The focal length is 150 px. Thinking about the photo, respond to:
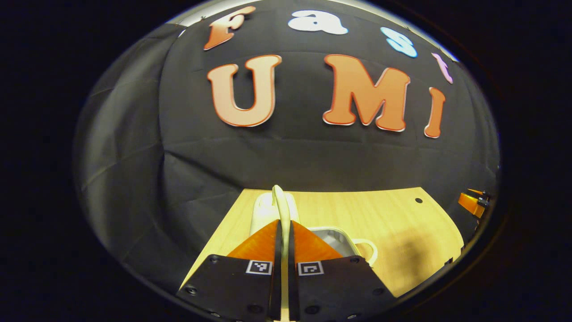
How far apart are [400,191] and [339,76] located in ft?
2.969

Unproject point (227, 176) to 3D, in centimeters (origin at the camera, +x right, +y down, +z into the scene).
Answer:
(-32.4, 8.5, 75.6)

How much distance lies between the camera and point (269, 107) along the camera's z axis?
533 millimetres

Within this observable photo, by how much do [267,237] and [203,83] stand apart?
75.3 centimetres

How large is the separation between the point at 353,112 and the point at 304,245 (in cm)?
55.8

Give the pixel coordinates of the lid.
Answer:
[263, 210]

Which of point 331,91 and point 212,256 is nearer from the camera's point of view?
point 212,256

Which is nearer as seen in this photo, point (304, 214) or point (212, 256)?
point (212, 256)

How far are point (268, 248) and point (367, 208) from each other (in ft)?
2.426

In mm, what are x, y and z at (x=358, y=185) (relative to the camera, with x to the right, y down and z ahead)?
(394, 134, 695)

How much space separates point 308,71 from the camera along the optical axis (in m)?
0.419

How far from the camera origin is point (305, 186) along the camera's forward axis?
2.364ft

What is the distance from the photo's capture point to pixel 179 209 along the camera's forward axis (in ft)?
2.188

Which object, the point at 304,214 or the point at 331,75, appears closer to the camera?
the point at 331,75

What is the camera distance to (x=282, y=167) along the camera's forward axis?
0.679 m

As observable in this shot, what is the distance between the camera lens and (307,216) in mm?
612

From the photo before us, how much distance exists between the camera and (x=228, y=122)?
0.591 metres

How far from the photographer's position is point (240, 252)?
84 millimetres
